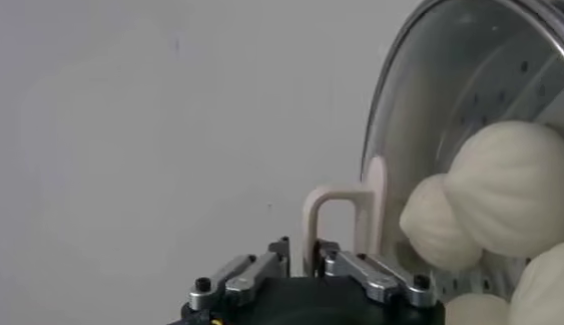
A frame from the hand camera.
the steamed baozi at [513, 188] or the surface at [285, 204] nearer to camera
steamed baozi at [513, 188]
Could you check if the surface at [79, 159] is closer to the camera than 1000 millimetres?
yep
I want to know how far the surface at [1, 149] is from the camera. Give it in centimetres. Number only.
49.5
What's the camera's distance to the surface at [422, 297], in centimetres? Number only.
15.1
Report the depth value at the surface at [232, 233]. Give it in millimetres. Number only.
486
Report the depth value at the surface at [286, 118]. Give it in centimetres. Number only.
46.8
